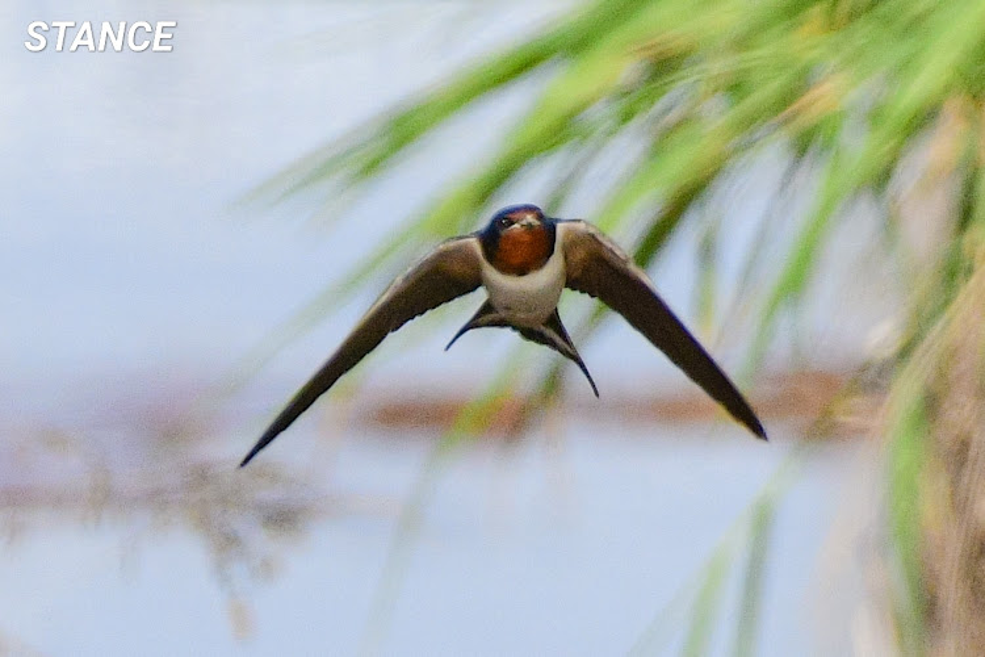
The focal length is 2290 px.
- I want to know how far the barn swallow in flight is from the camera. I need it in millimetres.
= 980
